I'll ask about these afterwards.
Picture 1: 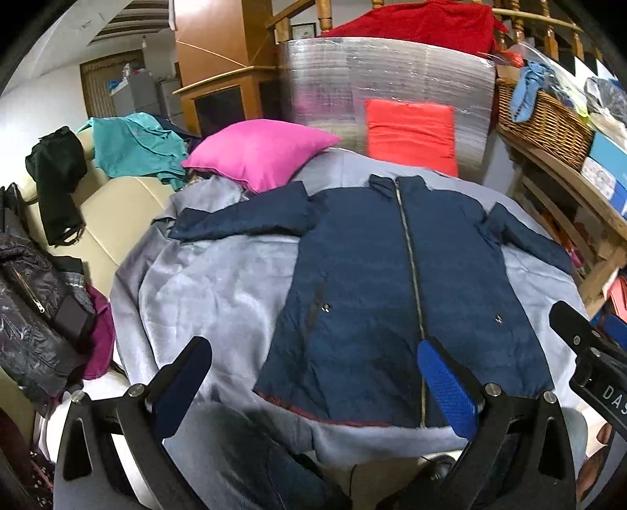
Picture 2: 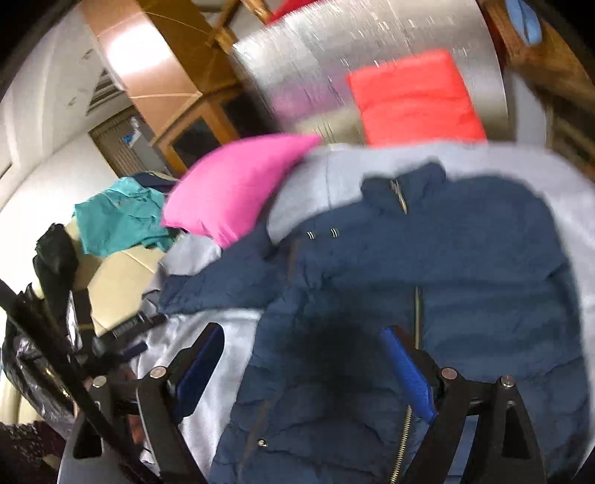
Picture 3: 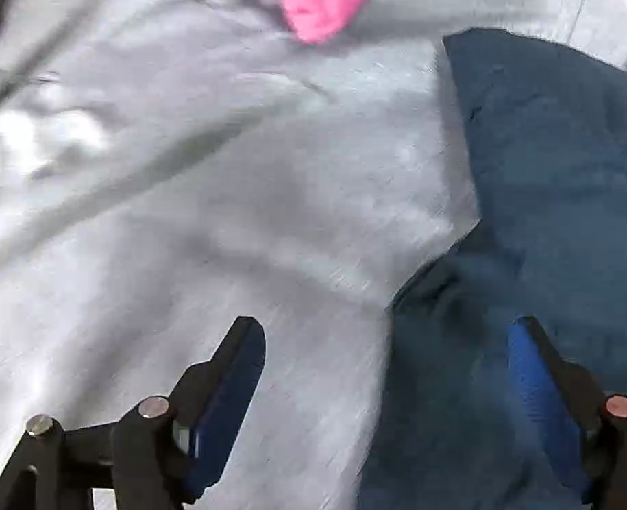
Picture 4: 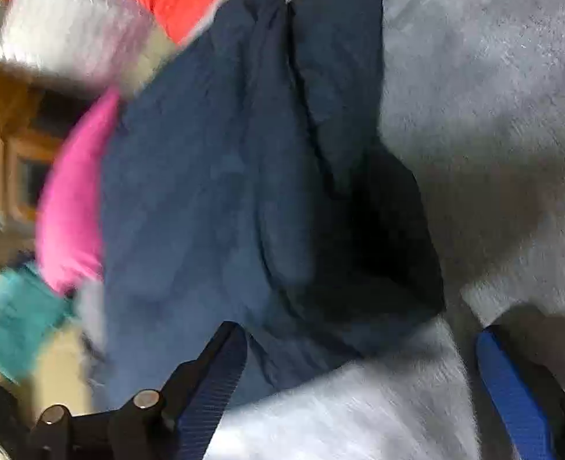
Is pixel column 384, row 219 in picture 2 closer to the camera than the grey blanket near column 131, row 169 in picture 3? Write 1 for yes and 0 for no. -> 0
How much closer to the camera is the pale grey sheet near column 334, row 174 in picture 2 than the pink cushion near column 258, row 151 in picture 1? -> 9.0 centimetres
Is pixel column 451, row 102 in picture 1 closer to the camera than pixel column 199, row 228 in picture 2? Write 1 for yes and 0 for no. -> 0
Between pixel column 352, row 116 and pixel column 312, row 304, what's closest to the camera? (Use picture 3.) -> pixel column 312, row 304
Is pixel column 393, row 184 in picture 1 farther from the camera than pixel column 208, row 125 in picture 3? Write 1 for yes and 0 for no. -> 1
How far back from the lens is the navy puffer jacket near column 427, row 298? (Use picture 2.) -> 25.0 centimetres
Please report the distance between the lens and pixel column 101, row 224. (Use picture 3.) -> 19.3 centimetres
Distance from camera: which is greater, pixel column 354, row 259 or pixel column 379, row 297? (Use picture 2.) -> pixel column 354, row 259
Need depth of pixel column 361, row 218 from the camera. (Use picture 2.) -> 40.0 centimetres
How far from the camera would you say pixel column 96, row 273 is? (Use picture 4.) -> 67.5 centimetres
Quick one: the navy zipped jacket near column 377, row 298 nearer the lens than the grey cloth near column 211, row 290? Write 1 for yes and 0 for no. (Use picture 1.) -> 1
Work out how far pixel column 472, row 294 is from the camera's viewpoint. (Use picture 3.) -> 17.0 centimetres
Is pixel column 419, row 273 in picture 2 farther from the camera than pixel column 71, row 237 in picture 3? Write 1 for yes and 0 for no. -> 1
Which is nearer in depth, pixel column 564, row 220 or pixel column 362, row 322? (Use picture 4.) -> pixel column 564, row 220
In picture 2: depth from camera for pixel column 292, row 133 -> 90.1 centimetres
